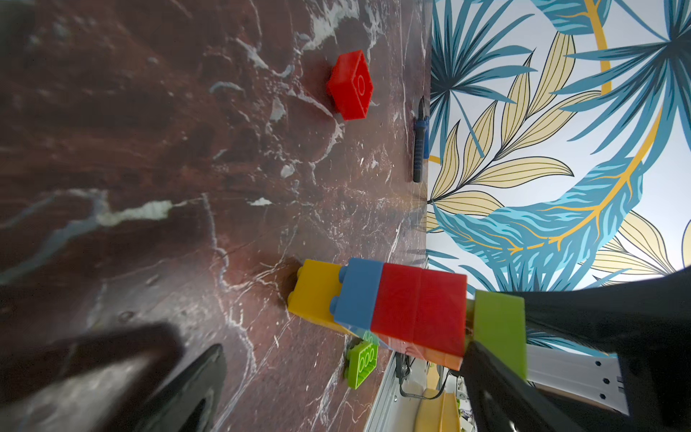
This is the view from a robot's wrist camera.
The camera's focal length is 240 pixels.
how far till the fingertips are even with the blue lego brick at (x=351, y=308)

It's 23 mm.

